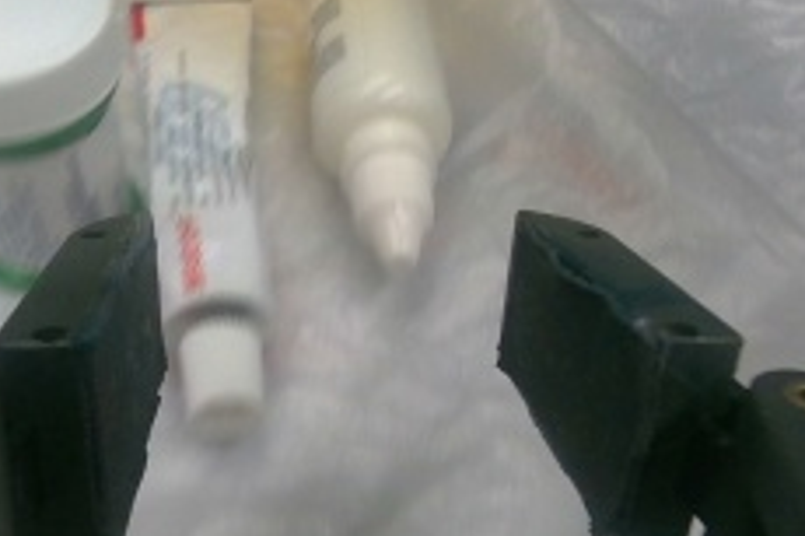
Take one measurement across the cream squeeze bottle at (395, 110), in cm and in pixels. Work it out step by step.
Real span ≈ 3.2 cm
Endpoints: (309, 110), (449, 110)
Apparent span = 449 − 309 = 140 px
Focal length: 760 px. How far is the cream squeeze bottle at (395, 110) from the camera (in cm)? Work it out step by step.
Distance from the camera = focal length × real span ÷ apparent span = 760 × 3.2 ÷ 140 = 17.4 cm
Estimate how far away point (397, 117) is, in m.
0.17
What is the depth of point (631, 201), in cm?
17.8
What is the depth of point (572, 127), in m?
0.19
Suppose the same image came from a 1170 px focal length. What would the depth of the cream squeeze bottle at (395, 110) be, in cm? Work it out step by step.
Distance from the camera = focal length × real span ÷ apparent span = 1170 × 3.2 ÷ 140 = 26.7 cm
